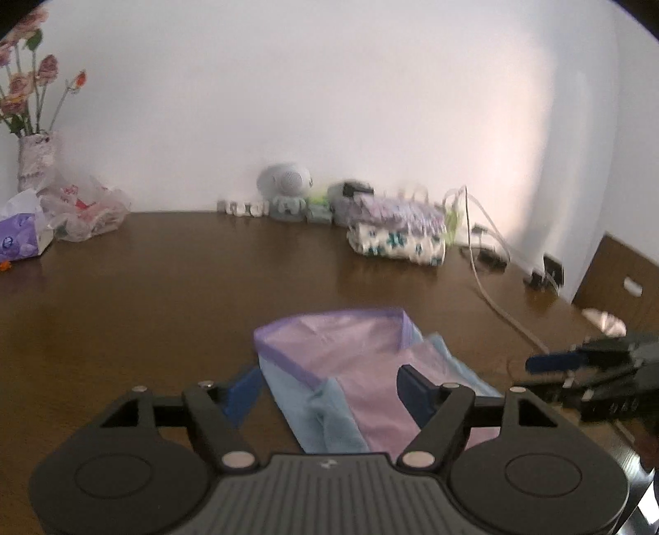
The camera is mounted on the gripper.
Question: What depth would a depth sensor at the camera report for point (110, 226) in millimeters? Tell me briefly.
Answer: 495 millimeters from the camera.

Question: Length of the straight line joining point (110, 226) and point (439, 79) in millimeters? Answer in a sentence.
Answer: It's about 851 millimeters.

Question: I need to know if point (459, 207) is closer than 2000 millimeters to the camera.
Answer: Yes

Question: For this image, determine the depth of point (439, 79). In millimeters, please. Tell me briefly.
Answer: About 614 millimeters from the camera.

Question: Determine whether point (534, 176) or point (148, 385) is closer to the camera. Answer in a sentence.
Answer: The closer one is point (148, 385).

Question: How far is it from point (534, 176) over to point (234, 140) in millimeters? Tell me briefly.
Answer: Best guess: 911 millimeters.

